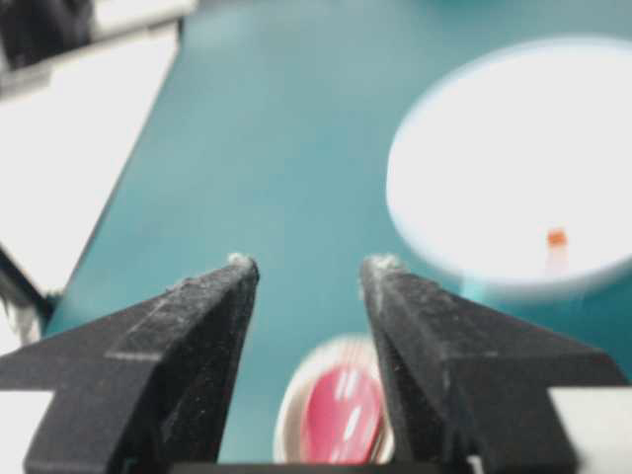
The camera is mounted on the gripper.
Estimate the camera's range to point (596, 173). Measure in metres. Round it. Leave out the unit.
0.36

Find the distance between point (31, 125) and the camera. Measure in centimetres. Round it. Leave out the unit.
73

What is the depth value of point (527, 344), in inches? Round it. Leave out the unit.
4

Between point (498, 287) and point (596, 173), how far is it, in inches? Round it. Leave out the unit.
3

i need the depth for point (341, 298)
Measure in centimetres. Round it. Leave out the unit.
39

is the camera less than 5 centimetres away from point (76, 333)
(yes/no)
no

